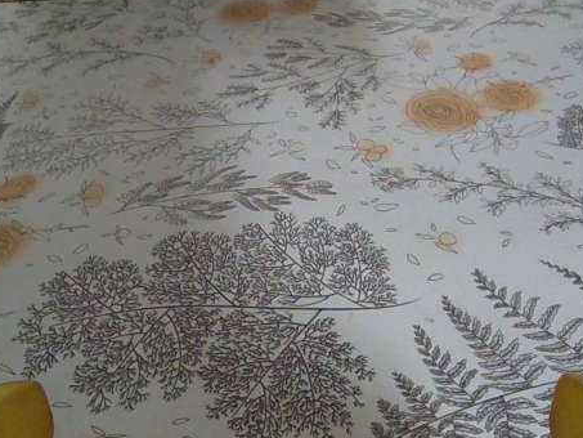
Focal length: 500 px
From where the picture was taken, the spot at pixel 92,361 is about 19.5 cm away.
From where the picture was taken, the spot at pixel 287,253 is about 22.3 cm away.
From where the picture was taken, the spot at pixel 560,16 is about 34.1 cm away.
From where the picture was taken, the spot at pixel 225,25 is about 36.6 cm away.
From where the picture was taken, the spot at pixel 68,275 is about 22.4 cm away.
From where the picture was taken, the spot at pixel 152,114 is about 30.0 cm away.
The spot at pixel 223,424 is at a depth of 17.5 cm.
As the crow flies, the spot at pixel 92,361 to the spot at pixel 152,114 is 15.8 cm.
